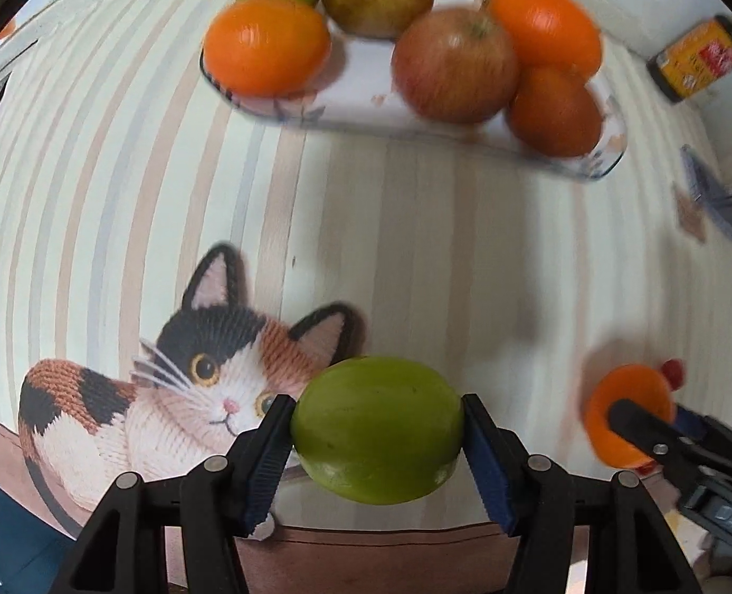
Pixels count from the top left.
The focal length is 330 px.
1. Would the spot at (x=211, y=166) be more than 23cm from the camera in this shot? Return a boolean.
False
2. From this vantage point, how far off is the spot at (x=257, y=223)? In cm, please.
~15.6cm.
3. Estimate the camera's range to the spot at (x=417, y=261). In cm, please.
~16.2cm.
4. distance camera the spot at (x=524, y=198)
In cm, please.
~17.1cm.
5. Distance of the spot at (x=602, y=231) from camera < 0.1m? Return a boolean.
False
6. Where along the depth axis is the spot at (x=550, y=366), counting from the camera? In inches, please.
~6.5in.
